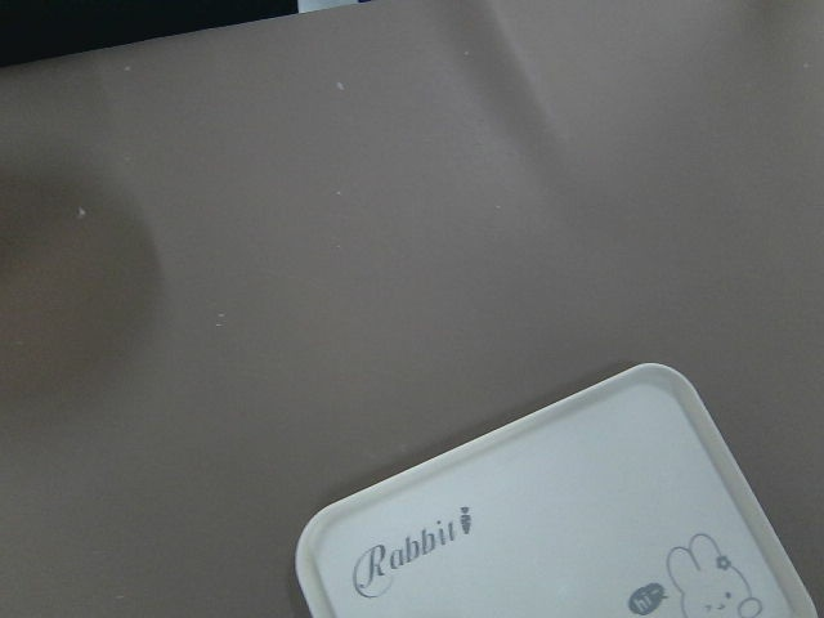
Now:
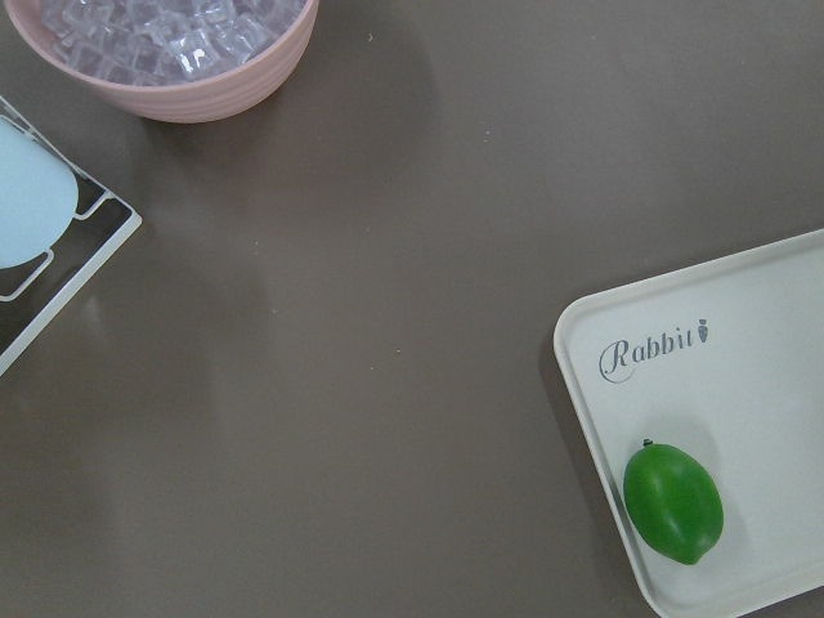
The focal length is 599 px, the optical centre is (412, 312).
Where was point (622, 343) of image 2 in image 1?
[378, 548]
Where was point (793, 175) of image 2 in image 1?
[556, 328]
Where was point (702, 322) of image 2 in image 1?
[464, 510]
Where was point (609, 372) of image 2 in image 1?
[365, 586]
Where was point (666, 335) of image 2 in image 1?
[426, 531]
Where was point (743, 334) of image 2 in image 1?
[509, 517]
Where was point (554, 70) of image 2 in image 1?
[297, 234]
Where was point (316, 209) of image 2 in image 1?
[12, 433]
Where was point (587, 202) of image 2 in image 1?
[337, 386]
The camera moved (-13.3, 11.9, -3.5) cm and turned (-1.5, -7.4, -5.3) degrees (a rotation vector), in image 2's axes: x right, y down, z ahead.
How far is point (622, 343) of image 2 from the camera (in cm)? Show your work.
In image 1: (378, 548)
Lens distortion: small
Corrected for the turn = (378, 548) rotated by (1.5, 7.4, 5.3) degrees = (435, 529)
Shift in x = 435 - 622 = -187 px
Pixels from centre = 435 - 412 = 23 px
Depth = (focal length * move right - pixels from centre * move ahead) / shift = (599 * (-13.3) - 23 * (-3.5)) / (-187) = (-7966.7 - (-80.5)) / (-187) = -7886.2 / (-187) = 42.2 cm
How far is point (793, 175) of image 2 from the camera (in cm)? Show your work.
In image 1: (556, 328)
Lens distortion: small
Corrected for the turn = (556, 328) rotated by (1.5, 7.4, 5.3) degrees = (639, 330)
Shift in y = 330 - 175 = 155 px
Pixels from centre = 330 - 312 = 18 px
Depth = (focal length * move down - pixels from centre * move ahead) / shift = (599 * 11.9 - 18 * (-3.5)) / 155 = (7128.1 - (-63)) / 155 = 7191.1 / 155 = 46.4 cm
